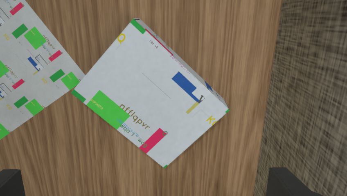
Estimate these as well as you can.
What distance is the box @ (150,94) from the robot's fingertips in cm? Leave out the unit.
11.6
